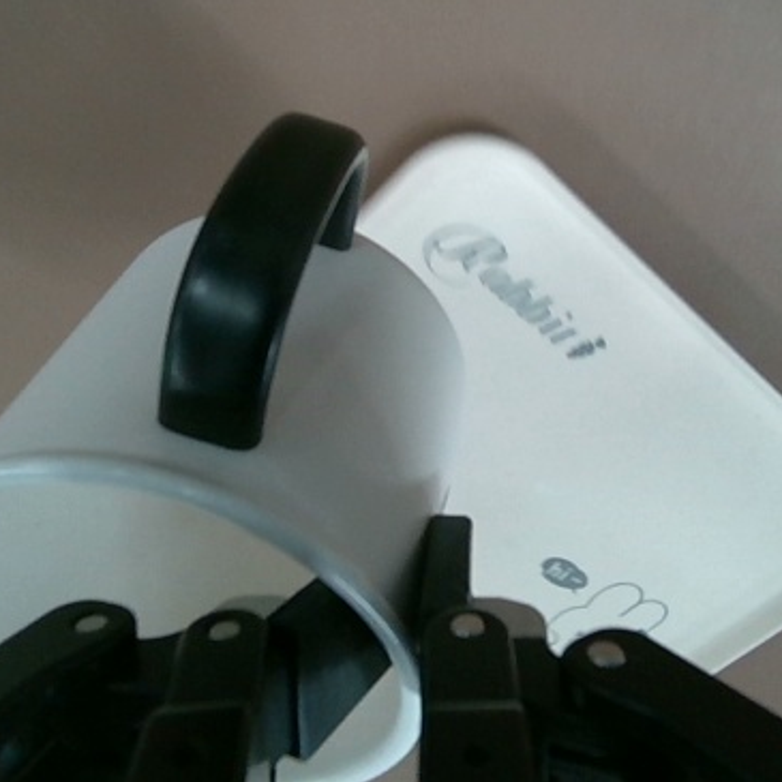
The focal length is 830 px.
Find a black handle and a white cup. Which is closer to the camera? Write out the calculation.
Black handle: pixel (292, 196), depth ≈ 12.6 cm
White cup: pixel (183, 543), depth ≈ 19.2 cm
Depths: 12.6 < 19.2
Answer: black handle
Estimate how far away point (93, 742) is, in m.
0.098
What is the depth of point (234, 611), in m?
0.121
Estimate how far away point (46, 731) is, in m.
0.095
